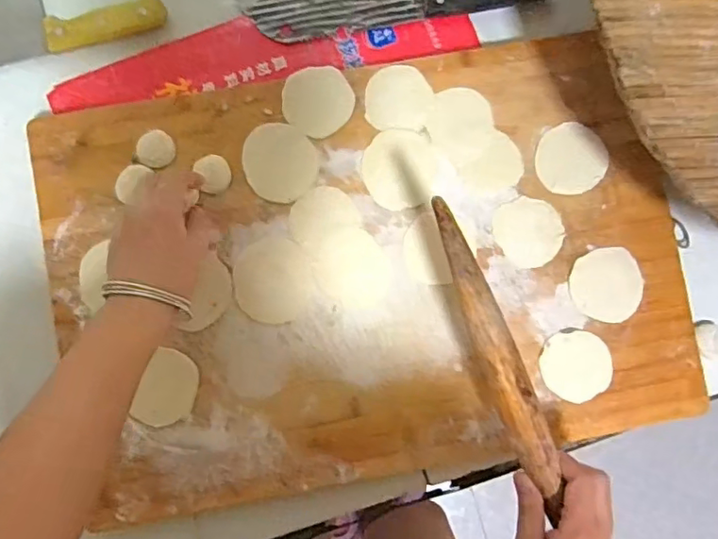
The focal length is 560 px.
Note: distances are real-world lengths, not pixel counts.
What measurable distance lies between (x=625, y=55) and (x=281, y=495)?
0.44 m

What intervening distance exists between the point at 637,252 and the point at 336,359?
29.6 centimetres

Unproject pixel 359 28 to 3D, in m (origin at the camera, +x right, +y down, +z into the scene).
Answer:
(0.000, -0.233, 0.539)

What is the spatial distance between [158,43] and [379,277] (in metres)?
0.31

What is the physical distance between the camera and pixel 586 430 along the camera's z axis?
20.04 inches

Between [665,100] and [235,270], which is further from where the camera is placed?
[235,270]

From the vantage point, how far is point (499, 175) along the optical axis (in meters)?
0.51

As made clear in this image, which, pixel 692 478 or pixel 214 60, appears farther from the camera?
pixel 692 478

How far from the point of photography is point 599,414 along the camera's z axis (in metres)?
0.51

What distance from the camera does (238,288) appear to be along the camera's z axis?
0.50m

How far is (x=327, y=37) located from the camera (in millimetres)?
538

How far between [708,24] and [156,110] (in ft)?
1.45

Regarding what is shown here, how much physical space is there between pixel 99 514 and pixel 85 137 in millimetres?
332

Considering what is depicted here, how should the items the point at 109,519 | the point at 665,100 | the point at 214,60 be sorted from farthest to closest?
1. the point at 214,60
2. the point at 109,519
3. the point at 665,100

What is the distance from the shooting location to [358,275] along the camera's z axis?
1.662ft

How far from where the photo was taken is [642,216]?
0.52 metres

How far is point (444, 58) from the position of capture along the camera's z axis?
521 mm

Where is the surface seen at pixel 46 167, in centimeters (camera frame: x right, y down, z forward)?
(-28.2, -9.2, 50.4)

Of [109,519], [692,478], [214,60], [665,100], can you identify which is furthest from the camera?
[692,478]

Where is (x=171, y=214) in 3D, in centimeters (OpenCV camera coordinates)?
(-13.8, -4.0, 41.1)

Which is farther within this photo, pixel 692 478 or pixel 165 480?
pixel 692 478

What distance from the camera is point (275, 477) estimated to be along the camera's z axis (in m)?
0.49

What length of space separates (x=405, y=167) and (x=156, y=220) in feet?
0.74
